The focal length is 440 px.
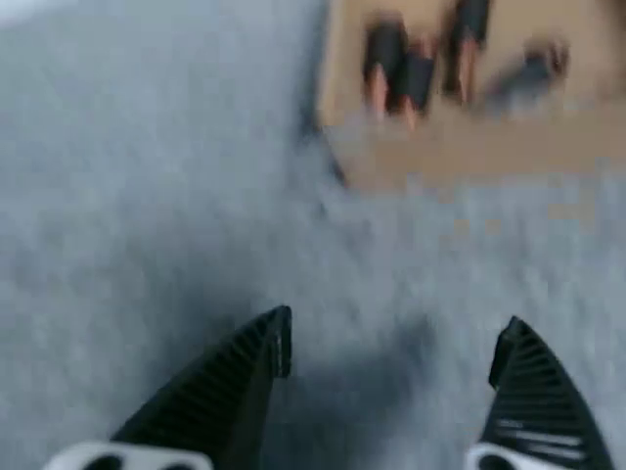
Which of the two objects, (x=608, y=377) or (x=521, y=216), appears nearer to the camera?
(x=608, y=377)

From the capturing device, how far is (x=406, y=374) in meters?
0.156

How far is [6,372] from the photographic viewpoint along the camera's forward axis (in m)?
0.206

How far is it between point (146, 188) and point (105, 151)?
5.1cm

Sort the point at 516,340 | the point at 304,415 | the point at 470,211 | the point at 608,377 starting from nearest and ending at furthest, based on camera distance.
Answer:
the point at 516,340
the point at 608,377
the point at 304,415
the point at 470,211

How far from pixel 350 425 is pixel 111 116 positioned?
243mm

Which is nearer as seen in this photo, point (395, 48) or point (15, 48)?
point (395, 48)

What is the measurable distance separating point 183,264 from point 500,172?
144mm

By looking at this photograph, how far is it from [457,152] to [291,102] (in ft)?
0.379

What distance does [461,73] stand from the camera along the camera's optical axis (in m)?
0.212

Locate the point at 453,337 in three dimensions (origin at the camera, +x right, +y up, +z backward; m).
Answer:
(0.046, -0.036, -0.158)

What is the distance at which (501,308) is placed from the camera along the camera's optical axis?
0.158 metres

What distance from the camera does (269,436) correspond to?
0.524 ft

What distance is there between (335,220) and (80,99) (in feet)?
0.730

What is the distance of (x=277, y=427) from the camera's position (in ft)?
0.526

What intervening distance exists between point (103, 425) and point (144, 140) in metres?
0.158

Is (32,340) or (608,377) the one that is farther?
(32,340)

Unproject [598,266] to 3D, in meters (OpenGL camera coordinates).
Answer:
(0.097, -0.011, -0.156)

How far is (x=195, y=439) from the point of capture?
0.080 m

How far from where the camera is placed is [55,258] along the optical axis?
233 millimetres

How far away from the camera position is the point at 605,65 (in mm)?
197

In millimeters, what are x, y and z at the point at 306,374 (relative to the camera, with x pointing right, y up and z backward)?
(-6, -52, -166)

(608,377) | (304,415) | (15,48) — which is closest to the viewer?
(608,377)
